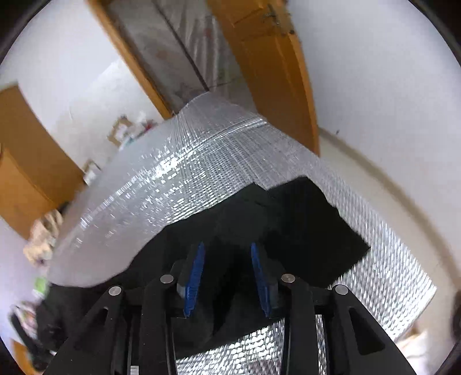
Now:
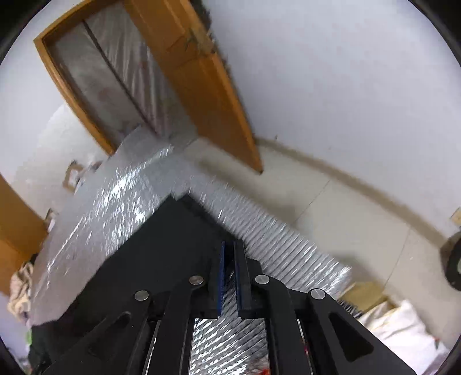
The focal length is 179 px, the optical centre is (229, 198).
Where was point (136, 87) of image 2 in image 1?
[198, 53]
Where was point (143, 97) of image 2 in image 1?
[205, 64]
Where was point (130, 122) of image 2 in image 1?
[189, 86]
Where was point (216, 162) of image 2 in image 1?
hidden
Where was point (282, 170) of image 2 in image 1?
[338, 167]
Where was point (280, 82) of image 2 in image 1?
[355, 80]
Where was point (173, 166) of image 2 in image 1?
[266, 143]
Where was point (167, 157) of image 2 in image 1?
[256, 131]
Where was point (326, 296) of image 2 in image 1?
on the gripper
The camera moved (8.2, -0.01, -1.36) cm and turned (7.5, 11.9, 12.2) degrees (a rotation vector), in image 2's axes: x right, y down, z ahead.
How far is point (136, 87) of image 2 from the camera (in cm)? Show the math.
In image 1: (198, 53)
Lens distortion: too large to triangulate
Depth ≈ 126.5 cm
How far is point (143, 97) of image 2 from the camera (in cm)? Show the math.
In image 1: (205, 64)
Lens distortion: too large to triangulate
Depth ≈ 136.0 cm
